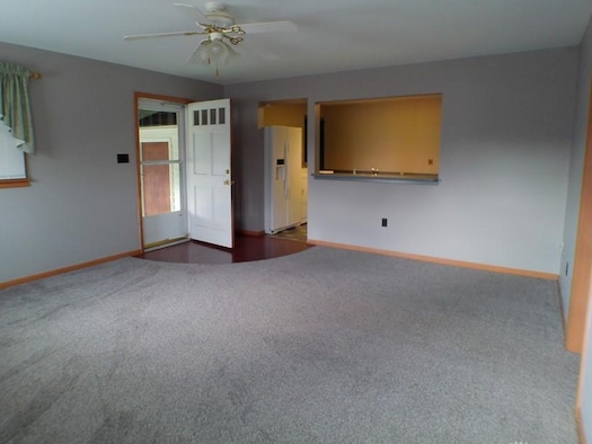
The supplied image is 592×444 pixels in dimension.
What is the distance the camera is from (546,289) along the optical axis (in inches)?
158

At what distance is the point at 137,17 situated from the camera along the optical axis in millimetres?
2828

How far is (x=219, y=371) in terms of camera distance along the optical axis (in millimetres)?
2438

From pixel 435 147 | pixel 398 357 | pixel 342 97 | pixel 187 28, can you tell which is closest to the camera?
pixel 398 357

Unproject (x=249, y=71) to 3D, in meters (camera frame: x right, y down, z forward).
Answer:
(-0.60, -1.96, 4.99)

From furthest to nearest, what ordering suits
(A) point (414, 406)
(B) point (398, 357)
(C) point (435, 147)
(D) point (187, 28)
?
(C) point (435, 147), (D) point (187, 28), (B) point (398, 357), (A) point (414, 406)

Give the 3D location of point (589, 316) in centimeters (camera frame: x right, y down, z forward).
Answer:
(146, 47, 208)

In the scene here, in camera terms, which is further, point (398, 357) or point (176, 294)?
point (176, 294)

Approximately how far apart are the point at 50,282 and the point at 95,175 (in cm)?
127

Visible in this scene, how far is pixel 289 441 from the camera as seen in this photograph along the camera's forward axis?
75.3 inches

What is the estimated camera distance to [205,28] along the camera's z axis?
2.74 metres

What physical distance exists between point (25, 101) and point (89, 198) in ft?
3.94

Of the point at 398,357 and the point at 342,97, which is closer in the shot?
the point at 398,357

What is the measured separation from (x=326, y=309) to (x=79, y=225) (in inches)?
114

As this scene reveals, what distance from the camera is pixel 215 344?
2.75 m

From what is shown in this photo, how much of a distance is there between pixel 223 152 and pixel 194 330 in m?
2.89

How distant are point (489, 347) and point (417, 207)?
2.30 m

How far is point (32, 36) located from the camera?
3.29 meters

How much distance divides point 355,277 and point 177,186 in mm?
2992

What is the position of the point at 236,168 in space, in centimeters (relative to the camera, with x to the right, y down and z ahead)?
(-97, -87, 628)

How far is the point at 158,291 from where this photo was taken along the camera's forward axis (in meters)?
3.70

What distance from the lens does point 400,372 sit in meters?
2.50

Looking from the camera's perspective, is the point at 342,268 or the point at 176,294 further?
the point at 342,268
